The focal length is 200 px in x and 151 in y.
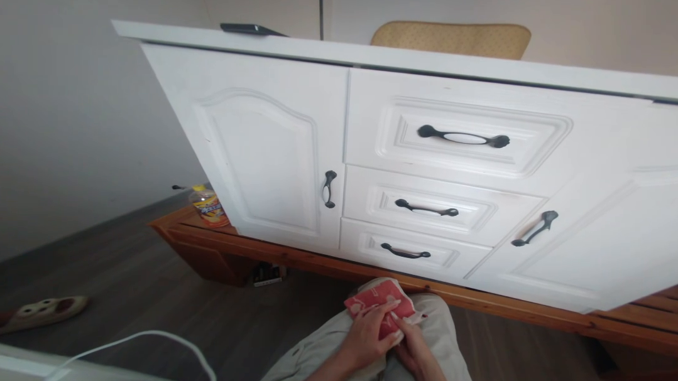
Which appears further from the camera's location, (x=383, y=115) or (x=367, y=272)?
(x=367, y=272)

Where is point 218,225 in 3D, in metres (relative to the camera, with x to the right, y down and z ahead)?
(-0.483, 0.192, 0.899)

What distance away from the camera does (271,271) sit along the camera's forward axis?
3.847ft

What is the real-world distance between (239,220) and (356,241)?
1.407 feet

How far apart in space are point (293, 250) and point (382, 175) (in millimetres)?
540

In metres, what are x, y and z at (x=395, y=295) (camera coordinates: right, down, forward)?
(0.147, 0.366, 0.478)

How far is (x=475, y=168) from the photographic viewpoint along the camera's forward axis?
1.013ft

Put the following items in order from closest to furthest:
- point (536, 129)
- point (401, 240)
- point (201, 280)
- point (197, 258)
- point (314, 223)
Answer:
point (536, 129) < point (401, 240) < point (314, 223) < point (197, 258) < point (201, 280)

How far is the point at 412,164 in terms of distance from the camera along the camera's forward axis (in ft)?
1.143

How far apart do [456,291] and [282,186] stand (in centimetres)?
68.5

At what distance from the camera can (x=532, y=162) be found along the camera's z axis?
268 mm

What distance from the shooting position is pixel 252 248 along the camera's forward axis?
782 millimetres

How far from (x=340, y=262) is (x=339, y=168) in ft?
1.547

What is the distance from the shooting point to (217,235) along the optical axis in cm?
86.6

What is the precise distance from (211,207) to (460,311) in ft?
4.446

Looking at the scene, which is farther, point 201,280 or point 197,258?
point 201,280

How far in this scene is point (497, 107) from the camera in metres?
0.243

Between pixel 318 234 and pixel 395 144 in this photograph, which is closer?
pixel 395 144

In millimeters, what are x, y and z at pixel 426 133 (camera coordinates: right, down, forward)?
(139, -122, 299)

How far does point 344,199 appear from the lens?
19.31 inches

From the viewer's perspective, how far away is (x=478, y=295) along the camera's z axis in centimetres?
53.7

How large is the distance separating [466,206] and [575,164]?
19.0 centimetres

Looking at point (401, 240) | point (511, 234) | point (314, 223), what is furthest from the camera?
point (314, 223)
